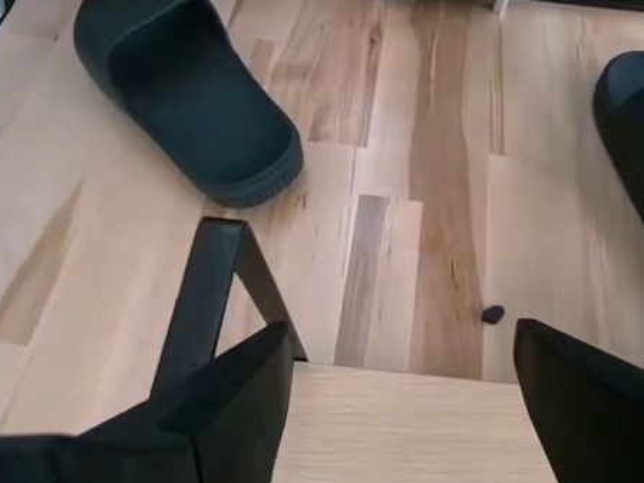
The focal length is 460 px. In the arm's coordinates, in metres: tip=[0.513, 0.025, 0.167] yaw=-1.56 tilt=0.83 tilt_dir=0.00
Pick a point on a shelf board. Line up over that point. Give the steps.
Shelf board: pixel (399, 429)
Going straight down, the gripper lands at: (384, 416)
Offset right in the picture ≈ 0.006 m
Offset up in the picture ≈ -0.005 m
Picture right, in the arm's axes = (cos(yaw), sin(yaw)) = (cos(-1.56), sin(-1.56)) = (0.011, -1.000)
Picture up, in the arm's axes = (-sin(yaw), cos(yaw)) = (1.000, 0.011)
Move = offset right × picture right + offset up × picture up = 0.006 × (0.011, -1.000) + (-0.005) × (1.000, 0.011) = (-0.005, -0.006) m
Target = tip + move = (0.513, 0.025) + (-0.005, -0.006) = (0.508, 0.019) m
Distance to move = √((-0.005)² + (-0.006)²) = 0.008 m
Lined up to begin with (within 0.02 m)? 0.008 < 0.02, so yes
